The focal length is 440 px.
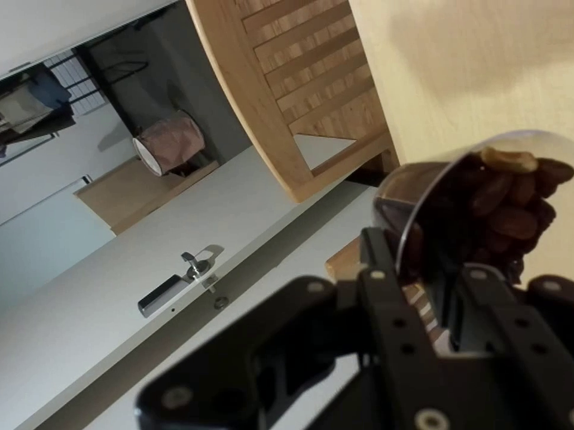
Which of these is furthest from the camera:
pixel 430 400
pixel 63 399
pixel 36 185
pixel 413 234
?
pixel 36 185

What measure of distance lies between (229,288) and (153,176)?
108.18 inches

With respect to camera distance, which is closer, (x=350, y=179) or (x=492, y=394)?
(x=492, y=394)

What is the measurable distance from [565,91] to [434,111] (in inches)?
6.48

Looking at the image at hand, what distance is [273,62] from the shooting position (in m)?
0.740

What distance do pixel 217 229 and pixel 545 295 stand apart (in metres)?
1.799

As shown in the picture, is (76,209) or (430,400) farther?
(76,209)

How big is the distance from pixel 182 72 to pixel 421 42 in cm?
290.9

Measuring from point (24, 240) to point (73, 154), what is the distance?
3.094 feet

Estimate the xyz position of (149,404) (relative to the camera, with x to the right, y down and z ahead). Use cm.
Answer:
(-2.5, 3.4, 8.1)

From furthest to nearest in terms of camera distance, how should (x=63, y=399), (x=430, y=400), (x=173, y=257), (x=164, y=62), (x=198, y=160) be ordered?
(x=198, y=160), (x=164, y=62), (x=173, y=257), (x=63, y=399), (x=430, y=400)

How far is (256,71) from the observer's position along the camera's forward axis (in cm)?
71.0

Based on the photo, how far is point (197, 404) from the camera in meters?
0.082

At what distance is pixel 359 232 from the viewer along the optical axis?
5.703ft

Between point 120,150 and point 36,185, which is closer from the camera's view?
point 36,185

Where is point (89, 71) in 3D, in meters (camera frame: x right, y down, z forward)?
(-1.906, -1.397, 4.474)

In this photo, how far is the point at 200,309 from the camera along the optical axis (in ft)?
5.554

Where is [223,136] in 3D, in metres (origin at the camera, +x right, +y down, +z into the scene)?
(-0.461, -0.583, 3.306)

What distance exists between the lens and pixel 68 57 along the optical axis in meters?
4.322

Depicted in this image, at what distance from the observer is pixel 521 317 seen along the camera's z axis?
95mm

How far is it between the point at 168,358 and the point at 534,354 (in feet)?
5.608

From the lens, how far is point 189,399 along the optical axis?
8.3 centimetres

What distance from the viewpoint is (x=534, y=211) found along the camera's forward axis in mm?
162
